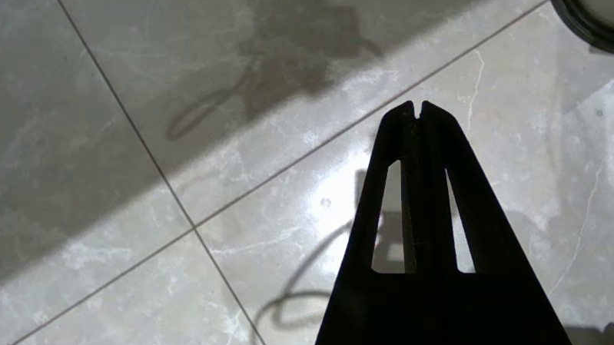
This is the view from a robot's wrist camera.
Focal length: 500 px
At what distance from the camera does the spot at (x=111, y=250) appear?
~71.8 centimetres.

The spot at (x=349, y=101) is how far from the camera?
~67.7 centimetres.

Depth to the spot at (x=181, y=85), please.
~71.3 centimetres.

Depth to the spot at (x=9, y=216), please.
~74.6 centimetres.

